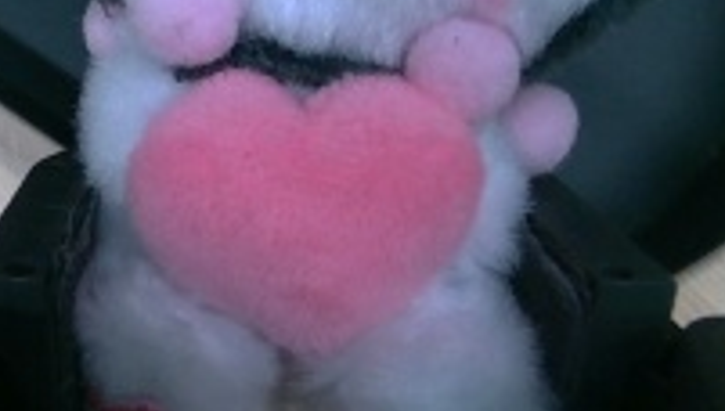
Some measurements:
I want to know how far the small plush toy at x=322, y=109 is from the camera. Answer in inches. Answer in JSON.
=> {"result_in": 2.4}
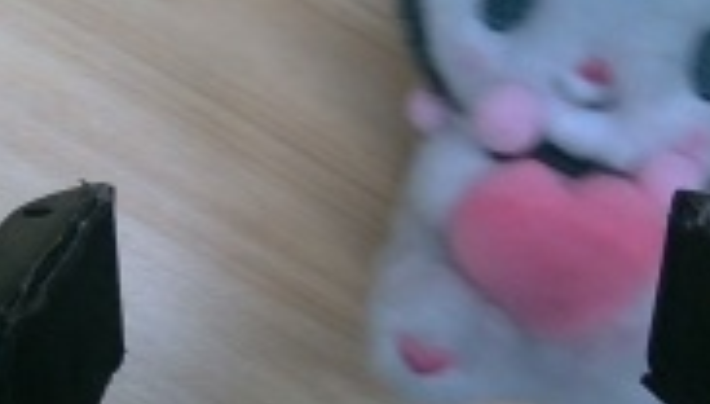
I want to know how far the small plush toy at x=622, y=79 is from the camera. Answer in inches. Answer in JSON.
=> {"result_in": 4.7}
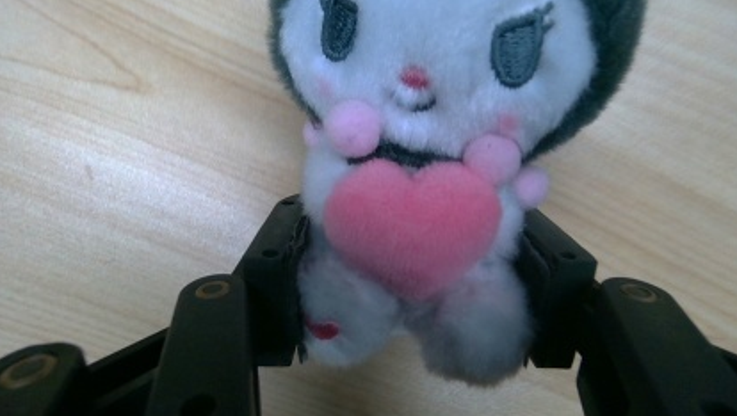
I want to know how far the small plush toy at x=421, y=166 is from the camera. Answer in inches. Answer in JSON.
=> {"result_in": 2.4}
